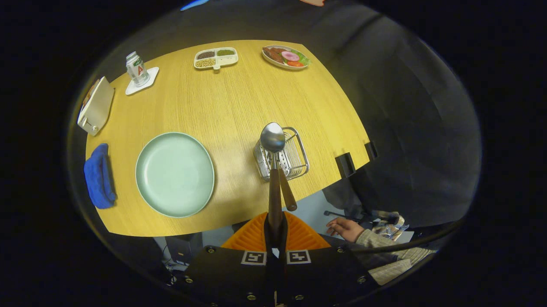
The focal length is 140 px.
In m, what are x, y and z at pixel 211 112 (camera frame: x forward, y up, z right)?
(0.329, 0.122, -0.161)

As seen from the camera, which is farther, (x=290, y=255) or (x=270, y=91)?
(x=270, y=91)

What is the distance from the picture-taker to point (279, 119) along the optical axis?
1.240 feet

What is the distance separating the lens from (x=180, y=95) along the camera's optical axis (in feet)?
1.04

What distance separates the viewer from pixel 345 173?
0.38 meters

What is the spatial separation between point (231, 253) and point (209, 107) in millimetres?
372

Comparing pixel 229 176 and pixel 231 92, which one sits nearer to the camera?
pixel 229 176

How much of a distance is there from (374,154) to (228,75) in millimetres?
627

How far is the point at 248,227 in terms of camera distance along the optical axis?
104 mm

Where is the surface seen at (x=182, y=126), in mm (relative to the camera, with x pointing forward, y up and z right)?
(296, 80, -228)

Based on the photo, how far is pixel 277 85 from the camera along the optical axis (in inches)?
16.54

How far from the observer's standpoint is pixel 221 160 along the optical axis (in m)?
0.30

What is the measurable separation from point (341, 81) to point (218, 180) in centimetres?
70.5

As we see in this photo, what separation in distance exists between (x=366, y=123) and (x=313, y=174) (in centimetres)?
41.3

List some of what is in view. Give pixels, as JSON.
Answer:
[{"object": "brown-handled fork", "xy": [287, 194]}, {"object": "wire cutlery holder", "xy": [295, 159]}, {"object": "wooden-handled steel spoon", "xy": [272, 137]}]

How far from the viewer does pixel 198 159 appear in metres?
0.28

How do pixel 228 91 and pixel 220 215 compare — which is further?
pixel 228 91

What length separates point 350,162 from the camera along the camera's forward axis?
1.289 feet
